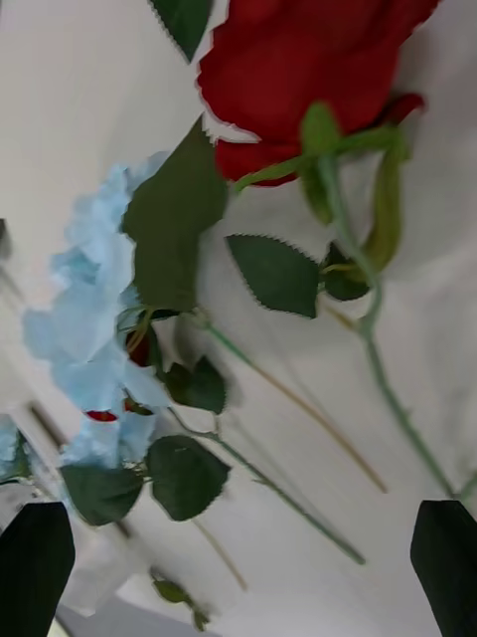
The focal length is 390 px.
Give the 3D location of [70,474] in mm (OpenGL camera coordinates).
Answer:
(-173, -164, -412)

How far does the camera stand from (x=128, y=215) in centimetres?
18.6

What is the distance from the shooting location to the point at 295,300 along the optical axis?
181mm

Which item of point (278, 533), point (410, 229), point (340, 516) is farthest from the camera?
point (278, 533)

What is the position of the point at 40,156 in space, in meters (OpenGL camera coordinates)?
(-0.170, 0.143, -0.340)

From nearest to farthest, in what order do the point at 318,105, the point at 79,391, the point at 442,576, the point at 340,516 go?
1. the point at 442,576
2. the point at 318,105
3. the point at 79,391
4. the point at 340,516

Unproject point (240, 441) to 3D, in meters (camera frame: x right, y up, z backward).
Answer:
(0.007, -0.111, -0.358)

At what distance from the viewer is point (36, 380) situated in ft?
1.982

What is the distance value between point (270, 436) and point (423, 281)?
0.614 ft

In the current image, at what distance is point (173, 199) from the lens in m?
0.207

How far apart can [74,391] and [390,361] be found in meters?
0.183

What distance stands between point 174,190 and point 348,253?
0.099 metres

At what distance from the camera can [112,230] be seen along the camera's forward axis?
19.1 cm

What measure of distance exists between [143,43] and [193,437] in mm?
333

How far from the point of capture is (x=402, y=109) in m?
0.157

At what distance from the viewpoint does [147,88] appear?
243 millimetres

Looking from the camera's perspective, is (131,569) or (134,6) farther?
(131,569)

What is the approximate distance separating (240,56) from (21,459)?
727mm

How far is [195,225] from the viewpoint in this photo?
0.804ft

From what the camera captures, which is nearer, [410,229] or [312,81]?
[312,81]

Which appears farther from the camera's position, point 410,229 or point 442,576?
point 410,229

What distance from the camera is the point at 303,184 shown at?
17.3cm

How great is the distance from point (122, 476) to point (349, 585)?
0.813 feet
